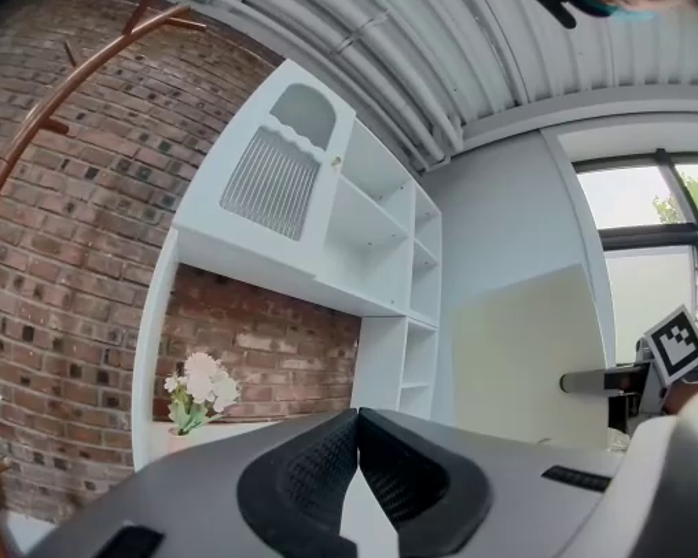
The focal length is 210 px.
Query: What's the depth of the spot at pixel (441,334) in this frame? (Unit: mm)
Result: About 1178mm from the camera.
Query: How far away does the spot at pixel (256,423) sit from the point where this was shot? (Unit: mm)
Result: 517mm or so.
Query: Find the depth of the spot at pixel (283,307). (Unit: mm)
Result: Roughly 728mm from the viewpoint.
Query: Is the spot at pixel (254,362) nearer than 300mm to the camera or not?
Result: no
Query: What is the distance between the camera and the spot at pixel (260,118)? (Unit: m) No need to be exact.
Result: That's 0.41m.
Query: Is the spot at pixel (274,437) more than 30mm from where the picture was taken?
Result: yes
